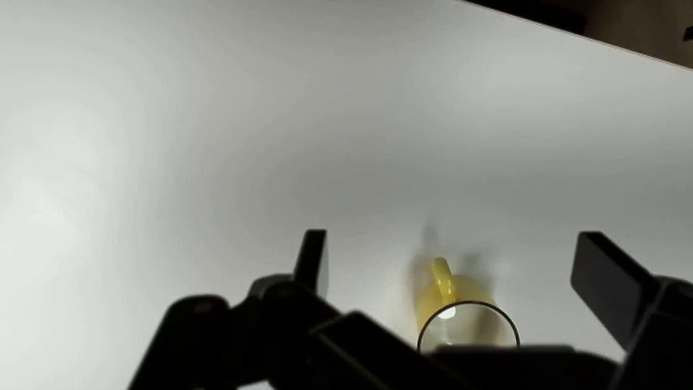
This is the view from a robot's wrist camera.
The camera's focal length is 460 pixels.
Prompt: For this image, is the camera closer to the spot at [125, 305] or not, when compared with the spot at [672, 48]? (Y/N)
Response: Y

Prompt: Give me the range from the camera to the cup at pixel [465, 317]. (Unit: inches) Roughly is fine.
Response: around 20 inches

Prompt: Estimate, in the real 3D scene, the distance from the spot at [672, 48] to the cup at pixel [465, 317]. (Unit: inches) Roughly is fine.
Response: around 45 inches

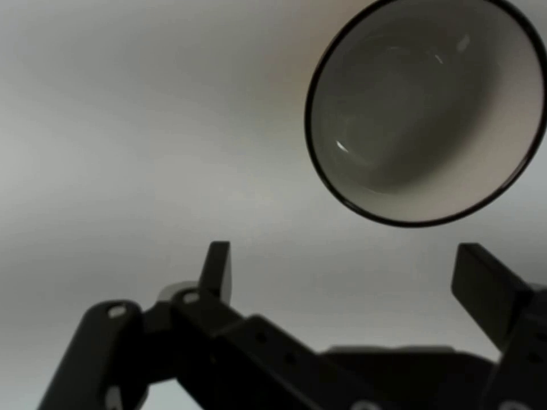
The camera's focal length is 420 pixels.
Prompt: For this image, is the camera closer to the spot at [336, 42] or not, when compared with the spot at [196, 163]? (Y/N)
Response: Y

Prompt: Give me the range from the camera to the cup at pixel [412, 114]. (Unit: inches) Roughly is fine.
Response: around 10 inches

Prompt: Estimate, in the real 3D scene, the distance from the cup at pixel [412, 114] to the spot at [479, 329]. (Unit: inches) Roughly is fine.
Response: around 6 inches

